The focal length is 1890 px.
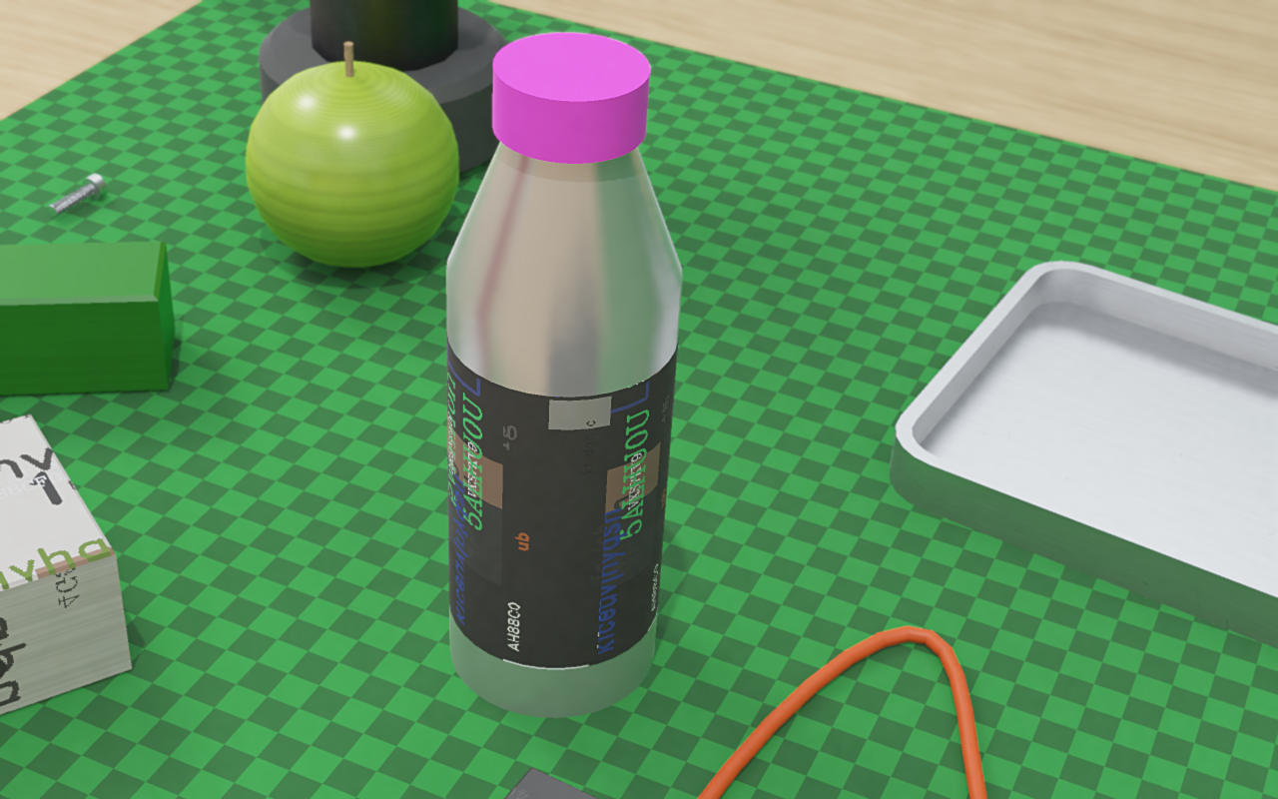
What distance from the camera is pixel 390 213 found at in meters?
0.551

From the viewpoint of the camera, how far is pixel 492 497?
1.302ft

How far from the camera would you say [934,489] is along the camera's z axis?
493 mm

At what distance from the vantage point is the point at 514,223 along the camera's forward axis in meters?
0.366

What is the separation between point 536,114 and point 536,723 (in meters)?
0.147

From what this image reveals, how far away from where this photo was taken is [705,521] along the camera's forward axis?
0.489 m

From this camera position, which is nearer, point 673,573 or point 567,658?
point 567,658

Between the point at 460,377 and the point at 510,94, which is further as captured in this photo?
the point at 460,377

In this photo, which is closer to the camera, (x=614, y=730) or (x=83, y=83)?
(x=614, y=730)

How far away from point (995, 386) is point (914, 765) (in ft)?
0.499

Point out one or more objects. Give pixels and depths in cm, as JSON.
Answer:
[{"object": "bolt", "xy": [88, 190], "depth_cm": 60.2}]

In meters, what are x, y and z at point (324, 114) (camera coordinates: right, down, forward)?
(-0.090, -0.082, 0.545)

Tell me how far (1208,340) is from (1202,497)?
0.249 ft

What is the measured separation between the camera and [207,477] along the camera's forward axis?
49.3cm

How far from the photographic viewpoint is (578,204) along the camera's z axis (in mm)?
362

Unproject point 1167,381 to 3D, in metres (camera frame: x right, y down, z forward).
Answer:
(0.153, -0.005, 0.548)

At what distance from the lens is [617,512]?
39.9 cm

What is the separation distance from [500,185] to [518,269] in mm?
17
